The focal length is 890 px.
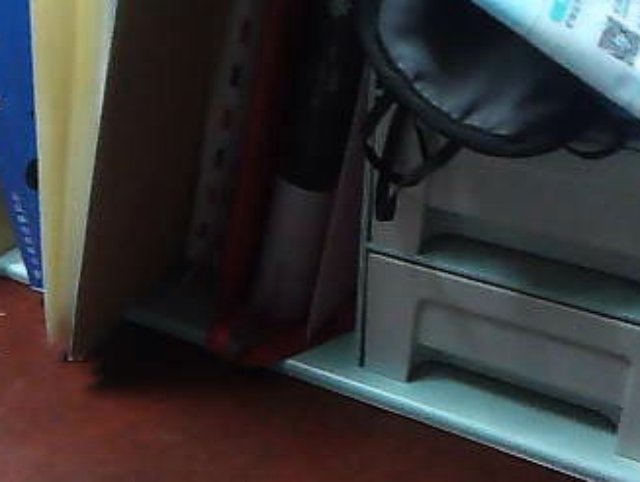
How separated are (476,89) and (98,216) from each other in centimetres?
13.8

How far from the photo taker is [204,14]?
306 mm

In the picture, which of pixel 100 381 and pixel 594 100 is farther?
pixel 100 381

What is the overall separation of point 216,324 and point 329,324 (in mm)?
48

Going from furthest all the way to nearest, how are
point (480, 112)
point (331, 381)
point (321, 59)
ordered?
point (331, 381) > point (321, 59) > point (480, 112)

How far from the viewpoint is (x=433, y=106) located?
260mm

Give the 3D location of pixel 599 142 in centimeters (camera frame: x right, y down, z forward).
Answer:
(8.1, -2.9, 26.4)

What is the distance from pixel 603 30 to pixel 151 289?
22.9cm

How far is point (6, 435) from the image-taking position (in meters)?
0.339

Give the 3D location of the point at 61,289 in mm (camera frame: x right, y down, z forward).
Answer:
(-99, 18, 337)

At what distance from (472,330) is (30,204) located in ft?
0.641

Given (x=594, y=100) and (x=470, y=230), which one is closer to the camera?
(x=594, y=100)

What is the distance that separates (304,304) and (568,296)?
111 millimetres

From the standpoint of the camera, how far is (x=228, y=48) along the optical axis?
0.326m

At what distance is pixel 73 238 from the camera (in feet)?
1.043

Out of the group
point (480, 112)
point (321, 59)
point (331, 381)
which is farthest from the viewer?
point (331, 381)

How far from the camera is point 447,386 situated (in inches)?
13.96

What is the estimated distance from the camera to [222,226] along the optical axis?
1.206ft

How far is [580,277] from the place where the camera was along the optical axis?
0.305 meters

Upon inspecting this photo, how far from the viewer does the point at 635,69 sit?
23.0 cm

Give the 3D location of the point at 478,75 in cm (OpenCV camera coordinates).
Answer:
(4.8, -5.0, 27.1)

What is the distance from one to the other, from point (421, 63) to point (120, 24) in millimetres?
90
